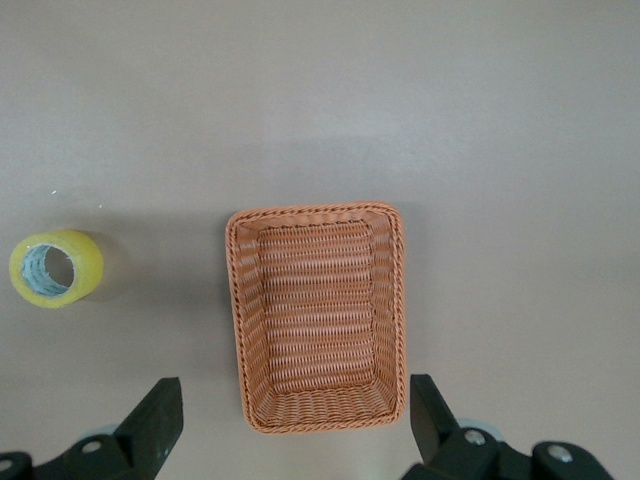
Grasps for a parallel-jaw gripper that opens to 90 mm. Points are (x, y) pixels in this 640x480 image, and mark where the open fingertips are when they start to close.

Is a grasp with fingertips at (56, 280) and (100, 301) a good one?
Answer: Yes

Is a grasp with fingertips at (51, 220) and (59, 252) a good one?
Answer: Yes

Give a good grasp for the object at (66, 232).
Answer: [[68, 282], [79, 306]]

